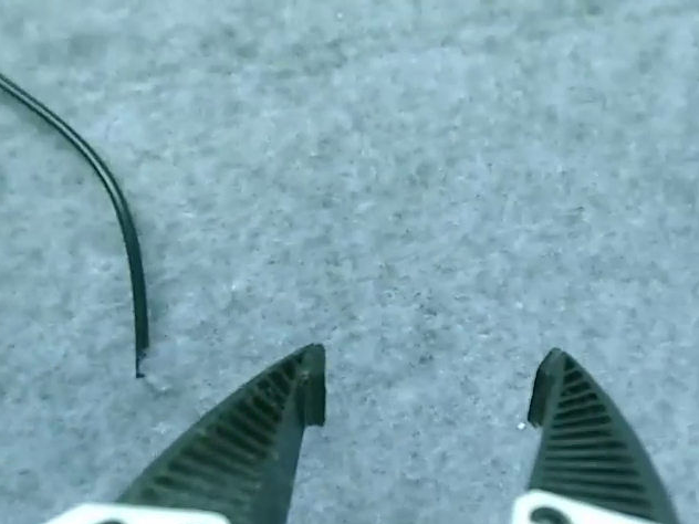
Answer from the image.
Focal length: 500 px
The point at <565, 451> vs the point at <491, 253>: is the first one farther from the camera?
no

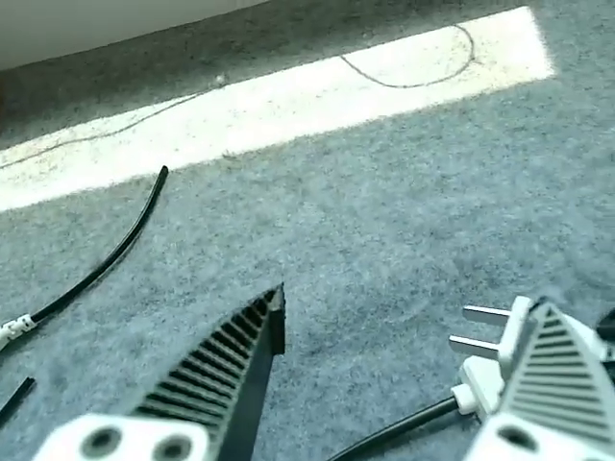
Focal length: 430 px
The point at <172, 15> vs the point at <484, 366>: is the first one farther from the camera?
yes

